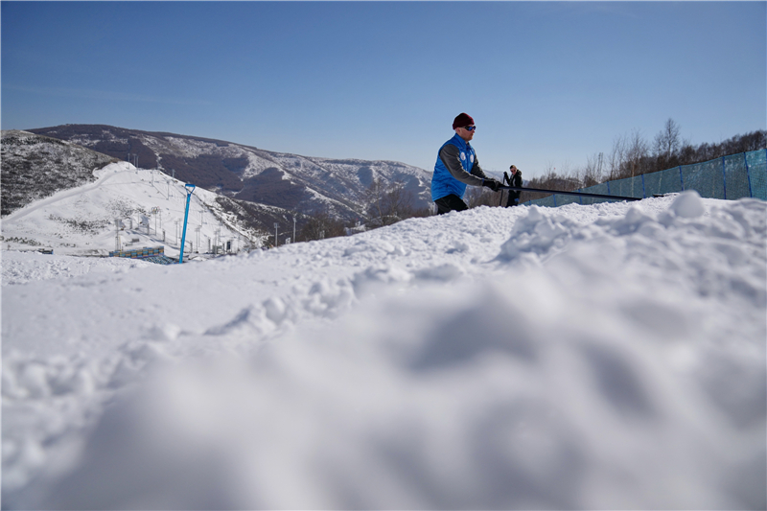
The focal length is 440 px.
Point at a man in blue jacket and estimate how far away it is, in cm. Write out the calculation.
Position in the image: (457, 169)
Opposite edges: (450, 211), (467, 114)
Span in pixels = sqrt((467 - 450)^2 + (211 - 114)^2) = 98 px
Actual span ≈ 103.6 cm
Distance = focal length * actual span / span in pixels = 440 * 103.6 / 98 = 465.1 cm
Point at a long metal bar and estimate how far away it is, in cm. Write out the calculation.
Position in the image: (569, 193)
Opposite edges: (499, 187), (640, 199)
Span in pixels = sqrt((640 - 499)^2 + (199 - 187)^2) = 142 px
Actual span ≈ 148.2 cm
Distance = focal length * actual span / span in pixels = 440 * 148.2 / 142 = 459.2 cm
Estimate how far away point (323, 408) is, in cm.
336.8
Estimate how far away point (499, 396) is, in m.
3.369
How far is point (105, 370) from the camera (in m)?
3.403
